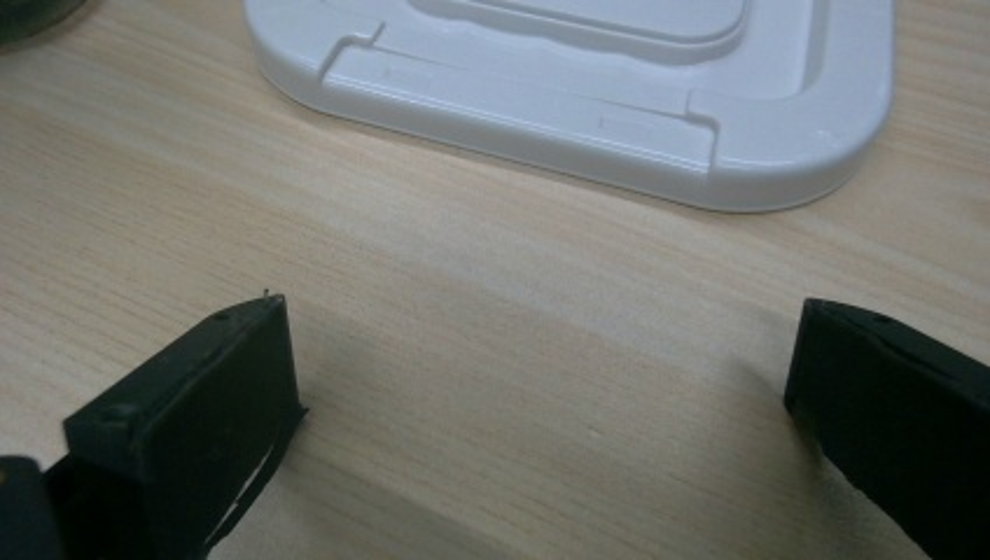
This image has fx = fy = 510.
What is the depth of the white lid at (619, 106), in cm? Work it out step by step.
Actual span ≈ 13.7 cm
Edge pixels: (309, 106), (888, 106)
Span in pixels = 888 − 309 = 579 px
Distance from the camera = focal length × actual span / span in pixels = 510 × 13.7 / 579 = 12.1 cm
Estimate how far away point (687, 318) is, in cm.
10.5
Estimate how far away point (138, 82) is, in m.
0.137
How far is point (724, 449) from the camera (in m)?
0.093
